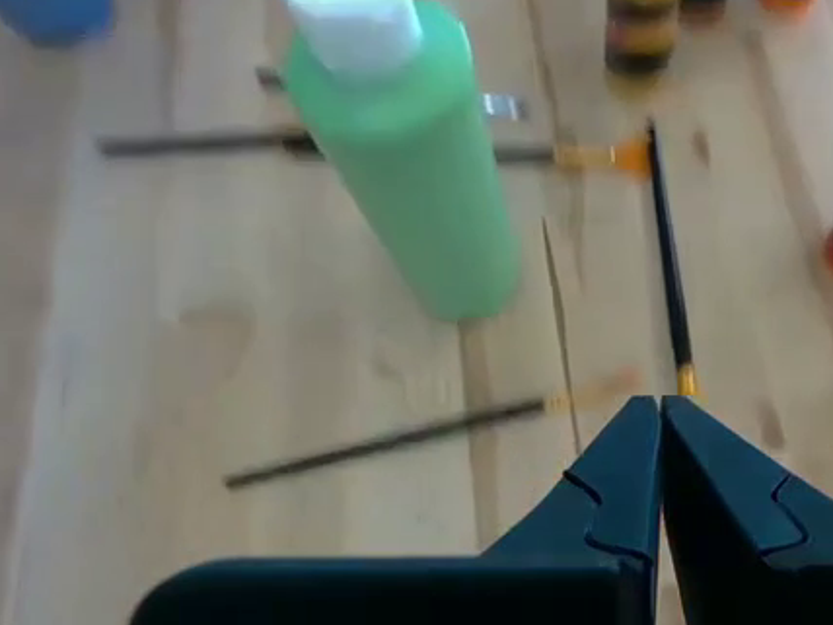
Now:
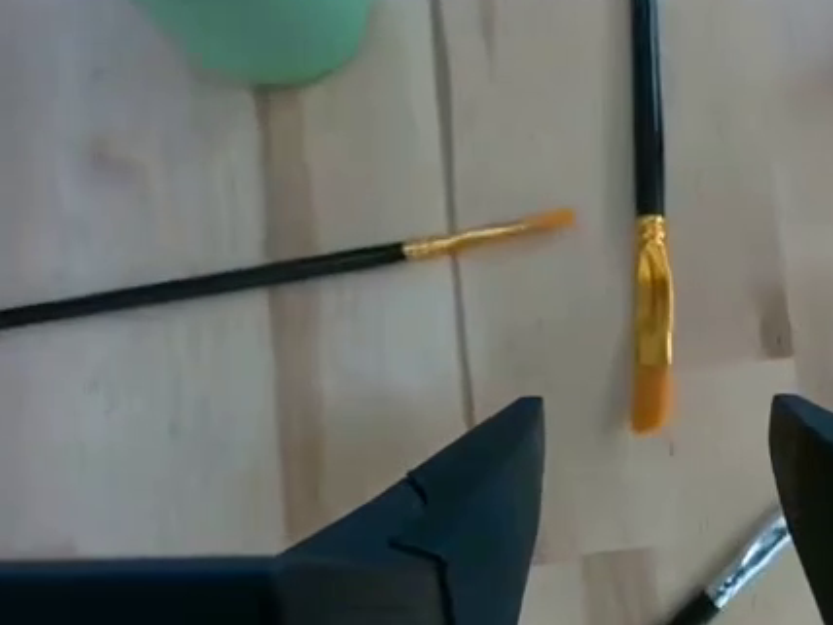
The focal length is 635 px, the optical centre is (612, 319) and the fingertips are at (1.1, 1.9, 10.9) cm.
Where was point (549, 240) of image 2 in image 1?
[625, 388]
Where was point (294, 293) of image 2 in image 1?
[483, 434]
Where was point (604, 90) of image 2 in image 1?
[649, 297]
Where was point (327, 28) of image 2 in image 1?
[500, 288]
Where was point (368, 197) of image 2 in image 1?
[520, 379]
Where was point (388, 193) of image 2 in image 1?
[531, 375]
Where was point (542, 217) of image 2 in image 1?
[619, 374]
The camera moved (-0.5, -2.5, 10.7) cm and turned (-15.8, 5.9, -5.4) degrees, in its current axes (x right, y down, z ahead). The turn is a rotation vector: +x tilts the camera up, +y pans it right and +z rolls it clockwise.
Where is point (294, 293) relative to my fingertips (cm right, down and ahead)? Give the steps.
In image 1: (483, 434)
Lens distortion: small
With the camera's turn undone = (483, 434) rotated by (15.8, -5.9, 5.4) degrees = (412, 242)
Disparity in x = 412 - 294 = 118 px
Pixels from centre = 412 - 612 = -200 px
Depth = (focal length × move right - pixels from centre × move ahead) / disparity = (635 × (-0.5) - (-200) × 10.7) / 118 = (-317.5 - (-2140)) / 118 = 1822.5 / 118 = 15.4 cm
Right of the camera = (x - centre x) × depth / focal length = (294 - 612) × 15.4 / 635 = -7.7 cm
Down from the camera = (y - centre y) × depth / focal length = (293 - 319) × 15.4 / 635 = -0.6 cm
Offset = (right, down, depth) - fingertips = (-7.7, -0.6, 15.4) - (1.1, 1.9, 10.9) = (-8.8, -2.5, 4.5) cm
Would closing now pinch that exact spot? no
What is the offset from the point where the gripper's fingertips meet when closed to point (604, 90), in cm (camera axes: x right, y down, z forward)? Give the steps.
In image 1: (649, 297)
Lens distortion: small, but the parallax is too slight for a reliable depth
Estimated depth ≈ 16.7 cm
Right of the camera = (x - centre x) × depth / focal length = (604 - 612) × 16.7 / 635 = -0.2 cm
Down from the camera = (y - centre y) × depth / focal length = (90 - 319) × 16.7 / 635 = -6.0 cm
Offset = (right, down, depth) - fingertips = (-0.2, -6.0, 16.7) - (1.1, 1.9, 10.9) = (-1.3, -7.9, 5.8) cm
Would closing now pinch that exact spot? no
